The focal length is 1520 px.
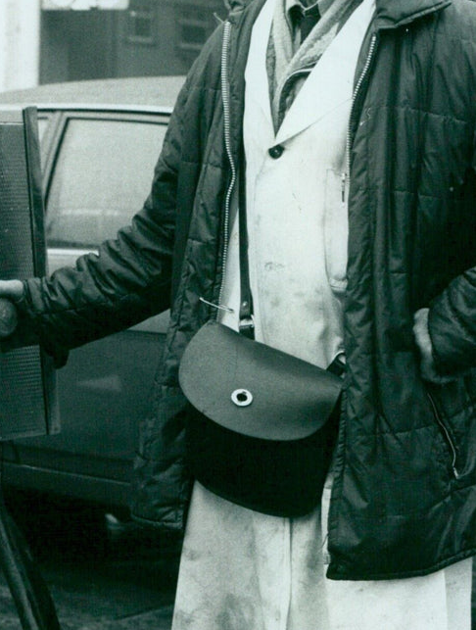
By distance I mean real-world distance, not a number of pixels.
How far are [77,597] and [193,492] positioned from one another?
2.55 meters

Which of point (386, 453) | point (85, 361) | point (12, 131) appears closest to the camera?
point (386, 453)

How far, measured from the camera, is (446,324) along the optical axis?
7.66ft

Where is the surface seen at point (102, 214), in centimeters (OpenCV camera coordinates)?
(-45, -33, 503)

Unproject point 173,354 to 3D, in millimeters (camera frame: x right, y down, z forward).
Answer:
(-108, 66, 2563)

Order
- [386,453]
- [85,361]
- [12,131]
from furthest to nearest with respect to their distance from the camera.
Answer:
[85,361] → [12,131] → [386,453]

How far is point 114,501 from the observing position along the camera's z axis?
4.85m

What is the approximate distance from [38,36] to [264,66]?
6.28 m

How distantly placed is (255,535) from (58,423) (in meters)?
0.62

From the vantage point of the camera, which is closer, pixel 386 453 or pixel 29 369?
pixel 386 453

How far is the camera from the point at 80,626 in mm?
4688

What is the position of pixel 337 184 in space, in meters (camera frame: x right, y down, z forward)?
(0.16, -0.21, 2.42)

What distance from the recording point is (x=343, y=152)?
7.93 feet

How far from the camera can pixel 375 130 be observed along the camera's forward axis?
2.36 m

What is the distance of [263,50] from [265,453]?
68 centimetres

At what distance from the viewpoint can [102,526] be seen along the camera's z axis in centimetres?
588

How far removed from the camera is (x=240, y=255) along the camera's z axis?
2.55 metres

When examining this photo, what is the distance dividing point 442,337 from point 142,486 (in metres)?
0.59

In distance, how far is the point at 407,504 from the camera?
2.34m

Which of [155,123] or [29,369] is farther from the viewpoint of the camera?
[155,123]

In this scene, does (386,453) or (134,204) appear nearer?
(386,453)

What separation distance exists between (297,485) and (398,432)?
207mm

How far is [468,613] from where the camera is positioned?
2519 millimetres
